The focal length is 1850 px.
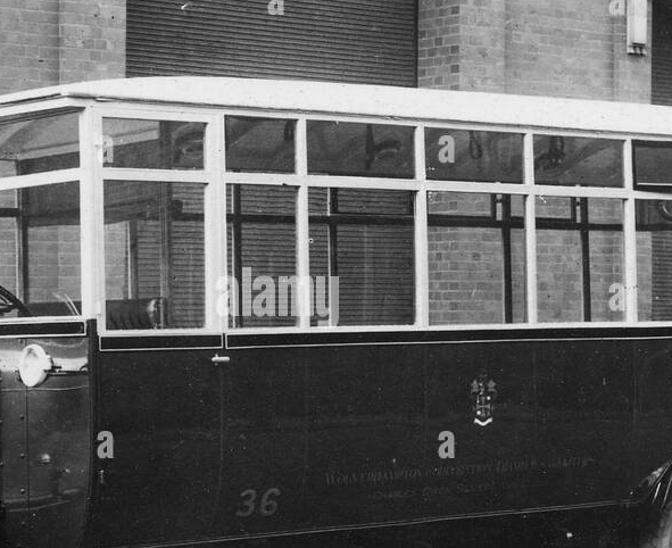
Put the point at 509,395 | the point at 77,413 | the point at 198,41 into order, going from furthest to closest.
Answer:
the point at 198,41 > the point at 509,395 > the point at 77,413

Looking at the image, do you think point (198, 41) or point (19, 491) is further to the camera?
point (198, 41)

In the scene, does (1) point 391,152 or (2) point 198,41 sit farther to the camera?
(2) point 198,41

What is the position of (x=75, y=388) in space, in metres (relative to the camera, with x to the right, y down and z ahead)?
(-1.16, 0.51, 8.20)

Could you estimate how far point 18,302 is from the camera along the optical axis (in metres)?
8.66

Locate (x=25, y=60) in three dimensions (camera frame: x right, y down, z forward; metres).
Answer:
(-2.34, -1.60, 13.97)

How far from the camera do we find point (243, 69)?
15.8 m

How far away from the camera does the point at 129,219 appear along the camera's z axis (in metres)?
8.39

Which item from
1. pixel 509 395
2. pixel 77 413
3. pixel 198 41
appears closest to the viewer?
pixel 77 413

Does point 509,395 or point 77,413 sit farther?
point 509,395

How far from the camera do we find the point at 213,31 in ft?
51.0

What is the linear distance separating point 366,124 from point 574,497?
2.45m

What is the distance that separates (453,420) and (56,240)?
2.35 meters

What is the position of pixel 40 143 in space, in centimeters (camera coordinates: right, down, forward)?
(-137, -60, 860)

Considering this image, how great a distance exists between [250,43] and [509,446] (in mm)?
6877

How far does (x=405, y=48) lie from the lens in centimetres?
1723

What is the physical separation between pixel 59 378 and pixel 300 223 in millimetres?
1454

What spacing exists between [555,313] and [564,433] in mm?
654

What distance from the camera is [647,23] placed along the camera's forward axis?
18.6 meters

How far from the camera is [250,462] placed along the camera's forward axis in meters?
8.74

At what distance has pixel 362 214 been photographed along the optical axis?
9256 millimetres

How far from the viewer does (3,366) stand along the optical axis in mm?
8422

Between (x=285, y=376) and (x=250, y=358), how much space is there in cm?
22
